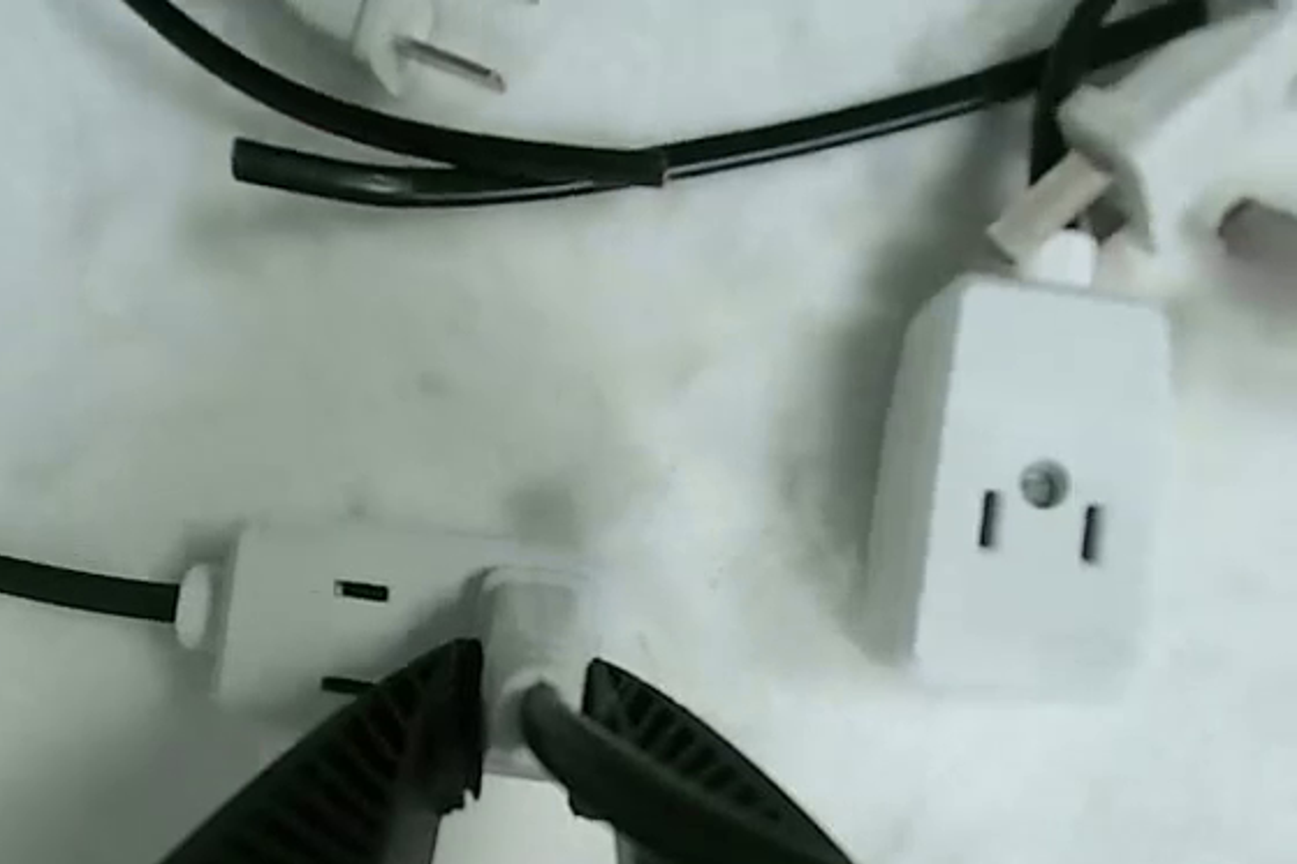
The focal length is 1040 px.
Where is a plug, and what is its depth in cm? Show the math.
Pixel: (1031, 406)
Edge pixels: (993, 686), (1047, 287)
Size in the image = sqrt((1047 - 993)^2 + (686 - 287)^2) = 403 px
True size: about 5.1 cm
Distance = focal length * true size / size in the image = 1040 * 5.1 / 403 = 13.2 cm
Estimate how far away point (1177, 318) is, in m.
0.136
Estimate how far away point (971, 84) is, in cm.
13.3
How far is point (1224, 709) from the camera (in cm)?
13.8
